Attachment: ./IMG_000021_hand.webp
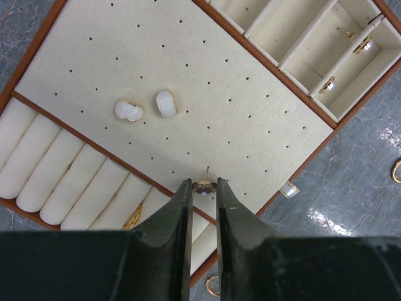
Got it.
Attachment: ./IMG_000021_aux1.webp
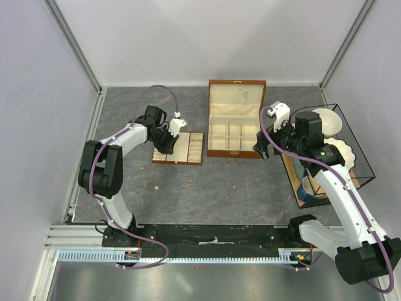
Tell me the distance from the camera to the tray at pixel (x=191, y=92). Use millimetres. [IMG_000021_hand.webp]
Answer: It's 137 millimetres away.
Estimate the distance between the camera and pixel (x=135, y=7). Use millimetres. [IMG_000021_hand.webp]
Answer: The camera is 123 millimetres from pixel (x=135, y=7).
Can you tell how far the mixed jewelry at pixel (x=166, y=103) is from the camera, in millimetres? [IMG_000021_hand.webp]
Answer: The mixed jewelry at pixel (x=166, y=103) sits about 132 millimetres away.
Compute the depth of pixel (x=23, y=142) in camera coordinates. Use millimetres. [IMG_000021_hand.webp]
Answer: Around 142 millimetres.
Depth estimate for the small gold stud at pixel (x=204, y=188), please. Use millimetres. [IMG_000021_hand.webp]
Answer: Roughly 149 millimetres from the viewpoint.
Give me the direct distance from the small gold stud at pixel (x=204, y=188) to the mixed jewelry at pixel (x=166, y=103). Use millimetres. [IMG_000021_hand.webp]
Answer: approx 52 millimetres
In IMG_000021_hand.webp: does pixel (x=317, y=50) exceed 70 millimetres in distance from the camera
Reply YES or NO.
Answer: YES
